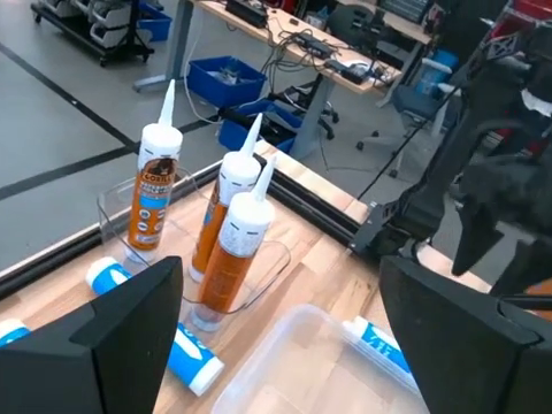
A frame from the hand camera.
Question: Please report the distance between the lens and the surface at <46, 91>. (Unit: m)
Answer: It's roughly 2.343 m from the lens.

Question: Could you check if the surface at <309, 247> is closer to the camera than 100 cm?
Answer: Yes

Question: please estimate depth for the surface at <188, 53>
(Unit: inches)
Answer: Close to 120.9 in.

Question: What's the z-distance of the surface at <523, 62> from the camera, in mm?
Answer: Its depth is about 525 mm.

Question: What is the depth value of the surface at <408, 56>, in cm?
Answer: Approximately 397.6 cm.

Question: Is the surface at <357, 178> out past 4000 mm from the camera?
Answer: No

